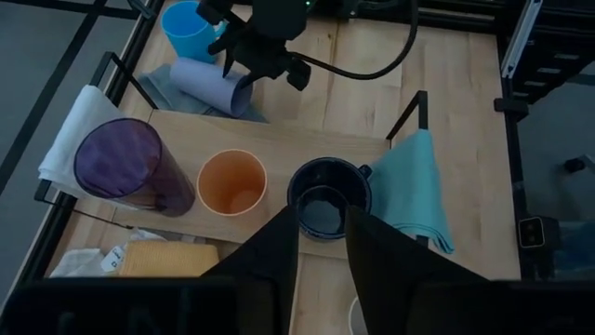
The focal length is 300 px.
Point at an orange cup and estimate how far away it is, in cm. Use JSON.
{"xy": [232, 175], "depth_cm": 38.8}
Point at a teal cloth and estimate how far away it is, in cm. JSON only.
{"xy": [403, 180], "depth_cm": 34.7}
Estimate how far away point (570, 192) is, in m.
1.418
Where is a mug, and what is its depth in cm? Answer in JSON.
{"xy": [191, 38], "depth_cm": 52.3}
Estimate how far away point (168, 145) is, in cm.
48.6
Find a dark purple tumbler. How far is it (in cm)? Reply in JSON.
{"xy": [128, 172], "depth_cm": 36.1}
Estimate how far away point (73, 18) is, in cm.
176.3
